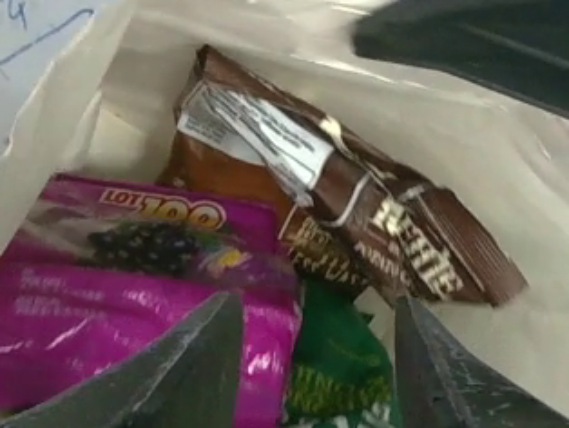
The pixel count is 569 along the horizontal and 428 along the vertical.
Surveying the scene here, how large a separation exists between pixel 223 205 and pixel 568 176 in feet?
0.562

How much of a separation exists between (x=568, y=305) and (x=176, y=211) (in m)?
0.194

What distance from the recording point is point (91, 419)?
85 mm

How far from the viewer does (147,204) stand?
36.6 cm

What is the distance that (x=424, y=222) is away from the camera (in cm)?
29.5

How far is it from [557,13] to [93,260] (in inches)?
8.67

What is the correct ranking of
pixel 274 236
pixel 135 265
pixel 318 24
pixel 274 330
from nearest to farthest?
1. pixel 318 24
2. pixel 274 330
3. pixel 135 265
4. pixel 274 236

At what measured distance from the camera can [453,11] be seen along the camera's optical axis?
0.593 feet

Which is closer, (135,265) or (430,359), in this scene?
(430,359)

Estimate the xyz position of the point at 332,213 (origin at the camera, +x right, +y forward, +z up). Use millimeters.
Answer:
(21, 303, 0)

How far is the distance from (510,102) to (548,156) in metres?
0.029

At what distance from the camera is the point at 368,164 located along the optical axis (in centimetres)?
29.4

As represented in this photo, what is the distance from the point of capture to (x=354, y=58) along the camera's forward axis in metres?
0.232

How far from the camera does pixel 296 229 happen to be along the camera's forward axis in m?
0.342

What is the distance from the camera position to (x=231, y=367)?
0.441 feet

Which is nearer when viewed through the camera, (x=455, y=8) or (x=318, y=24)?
(x=455, y=8)

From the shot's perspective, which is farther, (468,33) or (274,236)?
(274,236)

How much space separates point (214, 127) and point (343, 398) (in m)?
0.135

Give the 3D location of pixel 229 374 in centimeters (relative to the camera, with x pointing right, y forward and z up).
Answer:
(-1.0, 13.2, -3.0)

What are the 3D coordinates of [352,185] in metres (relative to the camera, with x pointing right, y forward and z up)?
(0.029, 0.296, 0.012)

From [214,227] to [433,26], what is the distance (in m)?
0.191

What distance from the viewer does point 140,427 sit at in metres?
0.082

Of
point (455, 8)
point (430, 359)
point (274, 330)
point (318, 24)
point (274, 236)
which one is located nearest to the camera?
point (430, 359)
